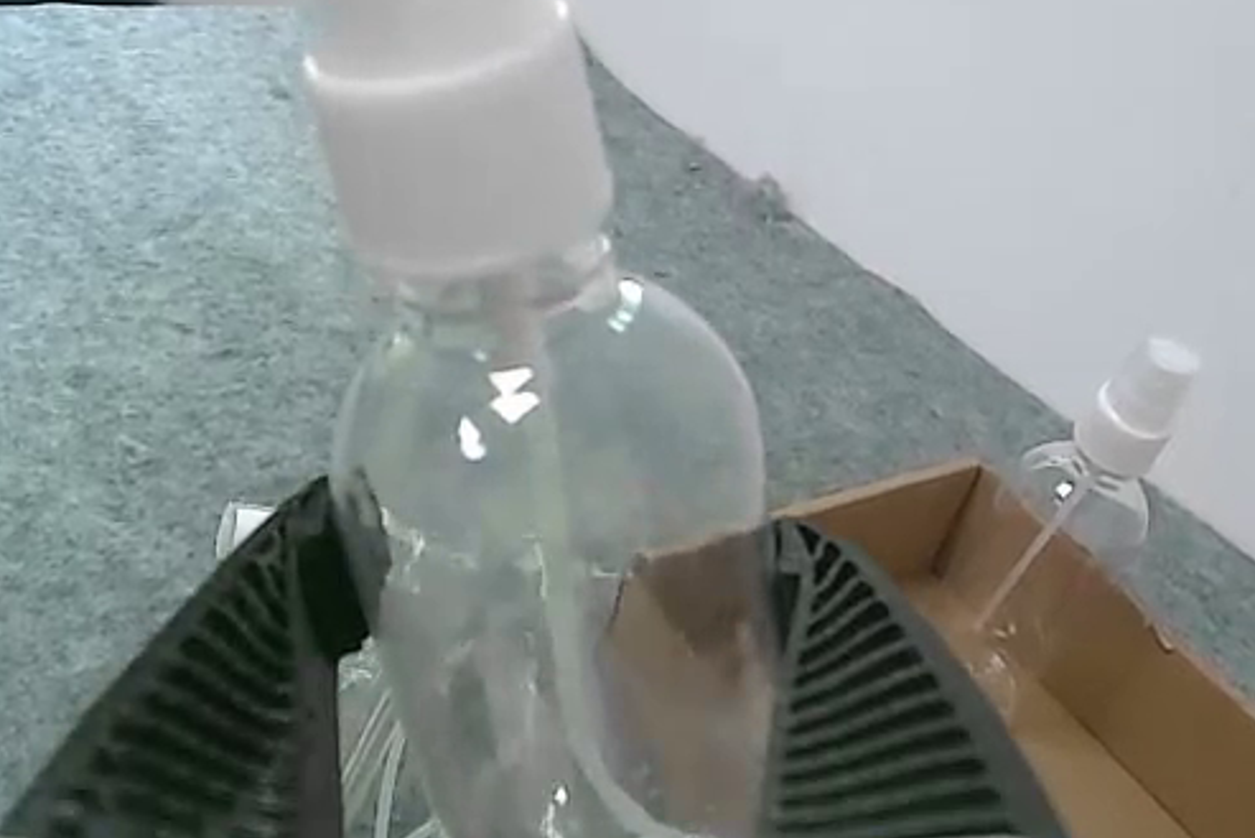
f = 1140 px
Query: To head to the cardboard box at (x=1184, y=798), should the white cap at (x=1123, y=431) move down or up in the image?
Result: Down.
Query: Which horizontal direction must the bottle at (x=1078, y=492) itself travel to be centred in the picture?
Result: Left.
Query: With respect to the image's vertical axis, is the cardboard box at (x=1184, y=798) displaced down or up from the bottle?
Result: Down.
